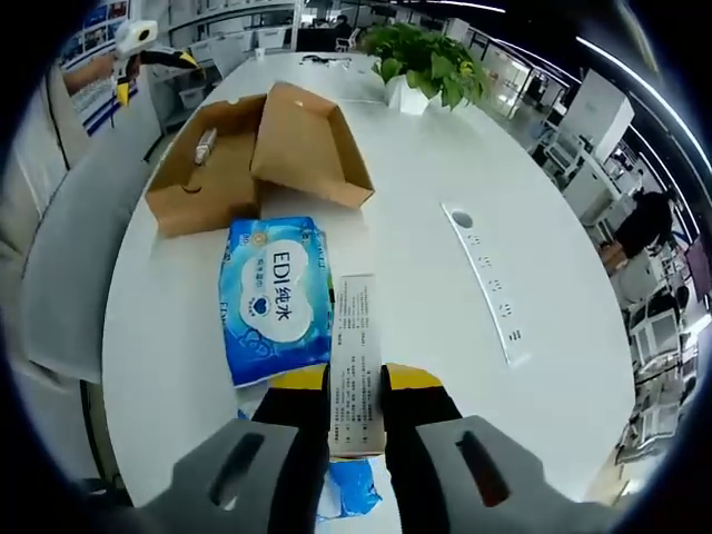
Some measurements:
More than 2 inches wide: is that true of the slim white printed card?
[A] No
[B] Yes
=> A
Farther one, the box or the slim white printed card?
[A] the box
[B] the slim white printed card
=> A
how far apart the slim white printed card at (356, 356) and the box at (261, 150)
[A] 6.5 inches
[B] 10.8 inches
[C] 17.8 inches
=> B
